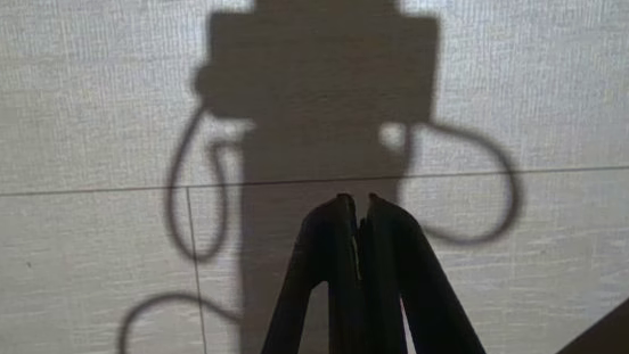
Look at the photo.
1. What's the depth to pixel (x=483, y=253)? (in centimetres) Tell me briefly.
46.5 cm from the camera.
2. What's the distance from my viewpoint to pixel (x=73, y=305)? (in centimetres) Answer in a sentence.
That's 47.2 cm.
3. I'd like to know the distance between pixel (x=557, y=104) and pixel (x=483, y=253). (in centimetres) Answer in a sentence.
I get 10.0 cm.
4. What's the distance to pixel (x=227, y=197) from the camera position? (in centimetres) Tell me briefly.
45.2 cm, roughly.
